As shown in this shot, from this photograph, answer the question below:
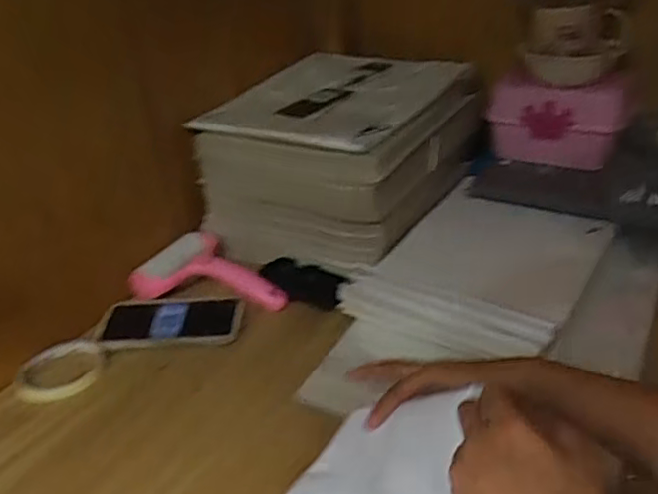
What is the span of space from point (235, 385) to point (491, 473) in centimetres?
37.2

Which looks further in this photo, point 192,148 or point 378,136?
point 192,148

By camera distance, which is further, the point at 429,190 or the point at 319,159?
the point at 429,190

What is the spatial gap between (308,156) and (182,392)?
29.3cm

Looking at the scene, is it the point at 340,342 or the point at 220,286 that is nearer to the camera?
the point at 340,342

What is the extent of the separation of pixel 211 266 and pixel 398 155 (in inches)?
10.12

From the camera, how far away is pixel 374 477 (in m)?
0.48

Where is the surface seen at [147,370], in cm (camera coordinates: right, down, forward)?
(-19.2, 13.0, 65.4)

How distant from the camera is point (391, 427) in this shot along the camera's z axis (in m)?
0.50

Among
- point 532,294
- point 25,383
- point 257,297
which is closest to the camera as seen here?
point 25,383

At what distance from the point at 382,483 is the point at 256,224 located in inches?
15.93

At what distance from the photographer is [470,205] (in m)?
0.84

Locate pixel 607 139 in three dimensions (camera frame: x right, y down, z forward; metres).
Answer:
(0.349, -0.134, 0.787)

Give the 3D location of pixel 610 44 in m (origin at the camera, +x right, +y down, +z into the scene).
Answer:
(0.370, -0.266, 0.826)

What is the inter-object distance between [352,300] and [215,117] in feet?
1.02

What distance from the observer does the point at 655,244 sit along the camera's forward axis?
69.9 centimetres

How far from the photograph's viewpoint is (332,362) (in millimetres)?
616

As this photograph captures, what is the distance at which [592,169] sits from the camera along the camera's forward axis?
32.23 inches

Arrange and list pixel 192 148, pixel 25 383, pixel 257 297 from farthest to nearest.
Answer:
pixel 192 148, pixel 257 297, pixel 25 383

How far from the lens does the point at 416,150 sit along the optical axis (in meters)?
0.77

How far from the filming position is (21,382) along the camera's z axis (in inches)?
25.17

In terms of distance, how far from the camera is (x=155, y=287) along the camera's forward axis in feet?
2.49

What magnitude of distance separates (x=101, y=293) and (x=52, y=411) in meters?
0.21
